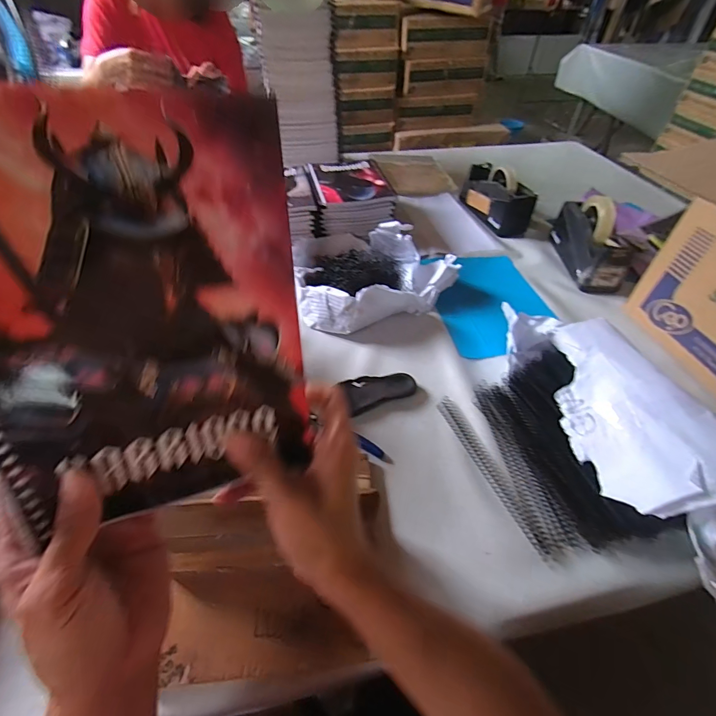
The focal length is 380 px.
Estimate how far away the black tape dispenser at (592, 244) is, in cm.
75.8
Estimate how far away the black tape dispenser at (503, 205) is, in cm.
90.7
